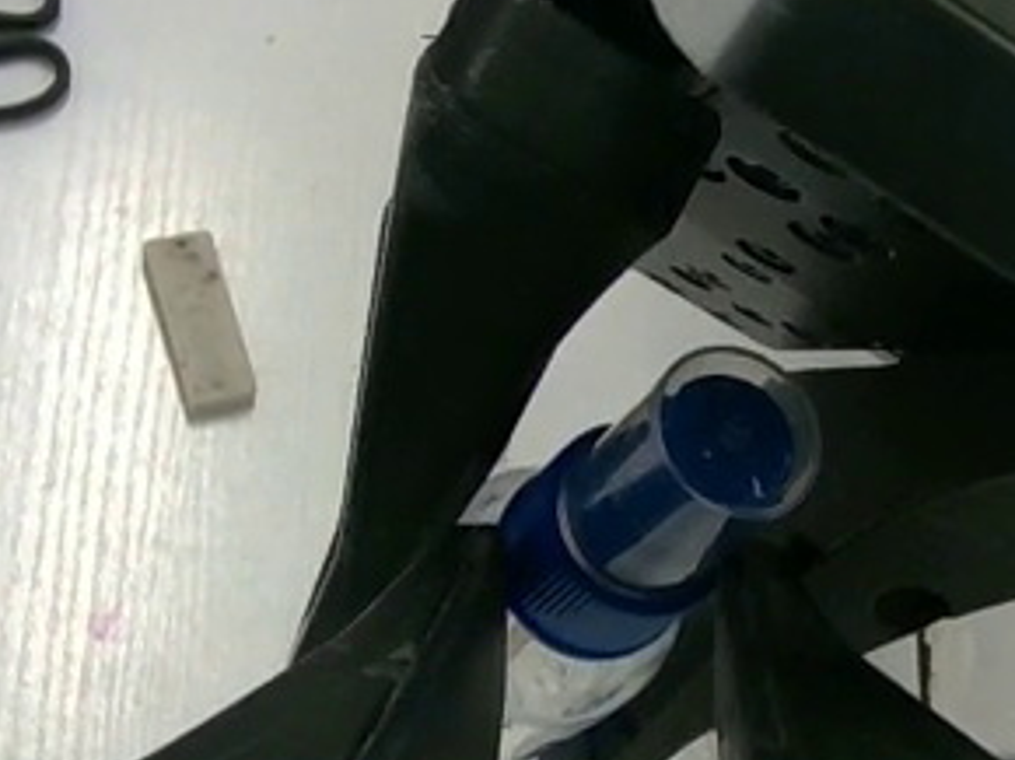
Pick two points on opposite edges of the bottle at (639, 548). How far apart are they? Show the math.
Actual span: about 2.2 cm
Edges: (571, 442), (685, 619)
Apparent span = sqrt((685 - 571)^2 + (619 - 442)^2) = 211 px
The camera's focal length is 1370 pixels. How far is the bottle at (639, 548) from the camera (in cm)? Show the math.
Distance = focal length * actual span / apparent span = 1370 * 2.2 / 211 = 14.3 cm
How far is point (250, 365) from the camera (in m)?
0.42
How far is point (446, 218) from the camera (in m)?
0.12
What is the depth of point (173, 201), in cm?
42.5
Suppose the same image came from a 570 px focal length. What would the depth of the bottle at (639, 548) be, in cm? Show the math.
Distance = focal length * actual span / apparent span = 570 * 2.2 / 211 = 5.9 cm
